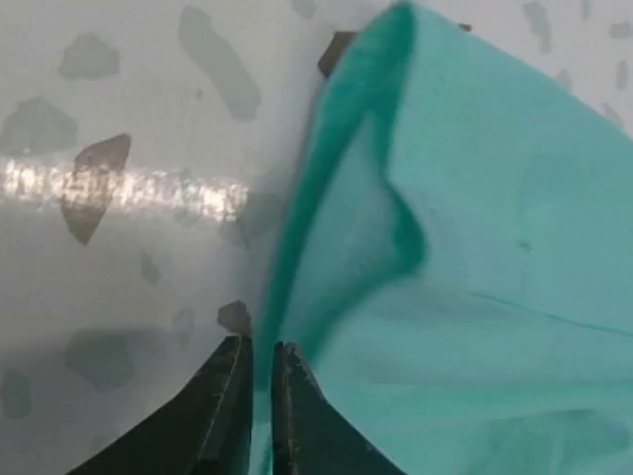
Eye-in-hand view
Q1. What distance separates point <327, 55> from the camera? Reply in plain English.
A1. Its depth is about 19.3cm.

Q2. Point <581, 401> is how far from point <625, 354>? Reply in plain English.
A2. Roughly 2.4cm in a straight line.

Q3. Do you think point <80, 319> or point <503, 57> is closer to the camera? Reply in plain English.
A3. Closer: point <80, 319>

Q4. Of point <581, 401> and point <422, 164>, is the latter farther from the camera? Answer yes or no.
A4. no

